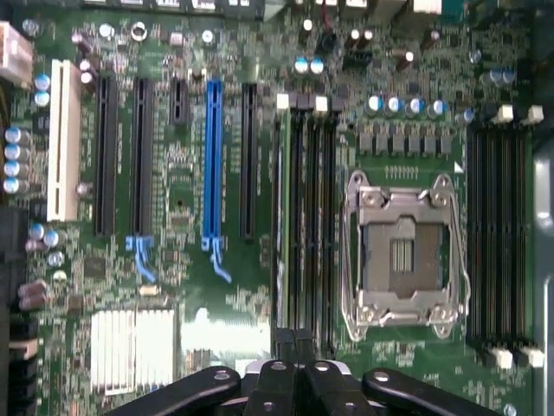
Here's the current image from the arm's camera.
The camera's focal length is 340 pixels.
the point at (168, 353) depth ... 7.5 inches
point-to-point distance the point at (178, 91)–the point at (15, 41) ... 3.4 inches
the point at (470, 201) depth estimate ... 8.5 inches
the point at (15, 41) observed depth ... 7.0 inches
the point at (295, 148) observed depth ... 8.0 inches
the point at (50, 117) depth from viewpoint ... 7.2 inches
